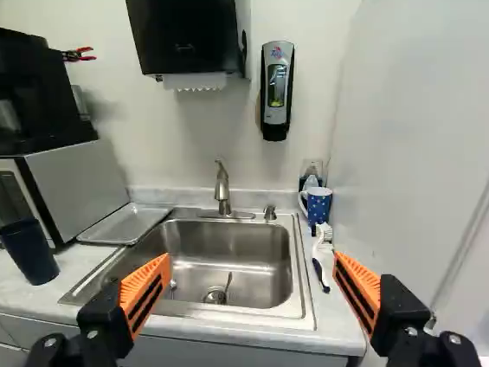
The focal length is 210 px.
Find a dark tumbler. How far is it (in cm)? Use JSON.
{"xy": [28, 251], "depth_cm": 52.0}
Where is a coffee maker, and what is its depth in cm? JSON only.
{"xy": [22, 91], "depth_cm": 60.1}
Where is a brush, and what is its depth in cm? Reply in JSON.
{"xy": [322, 246], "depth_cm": 66.5}
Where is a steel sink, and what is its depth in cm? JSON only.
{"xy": [290, 318], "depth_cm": 46.2}
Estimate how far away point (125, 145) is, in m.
0.934
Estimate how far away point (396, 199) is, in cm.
33.1
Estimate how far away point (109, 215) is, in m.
0.878
